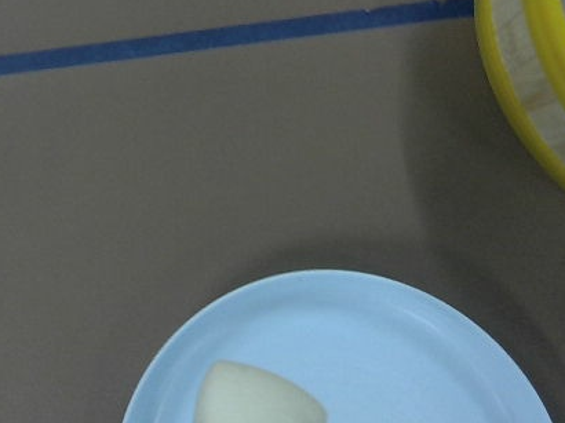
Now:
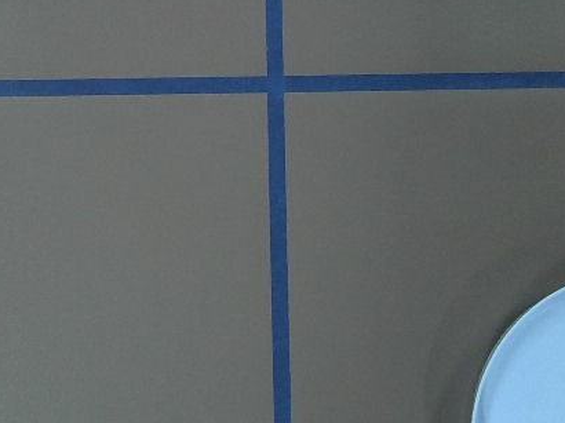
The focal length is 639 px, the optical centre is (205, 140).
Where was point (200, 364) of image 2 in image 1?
out of view
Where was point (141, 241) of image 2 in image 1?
out of view
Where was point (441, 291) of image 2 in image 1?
[97, 312]
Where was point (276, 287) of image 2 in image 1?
out of view
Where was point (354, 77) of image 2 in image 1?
out of view
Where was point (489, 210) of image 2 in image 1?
[151, 205]
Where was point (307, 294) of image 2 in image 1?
out of view
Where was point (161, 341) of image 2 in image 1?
out of view
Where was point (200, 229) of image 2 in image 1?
out of view
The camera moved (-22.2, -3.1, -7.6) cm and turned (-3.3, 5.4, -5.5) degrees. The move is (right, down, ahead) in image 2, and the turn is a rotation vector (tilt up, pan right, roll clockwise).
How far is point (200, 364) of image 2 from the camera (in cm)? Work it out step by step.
Same point in image 1: out of view, so can't triangulate
Depth by eye ≈ 37.1 cm
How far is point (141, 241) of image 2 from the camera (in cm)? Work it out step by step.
Same point in image 1: out of view, so can't triangulate
Depth by eye ≈ 37.5 cm
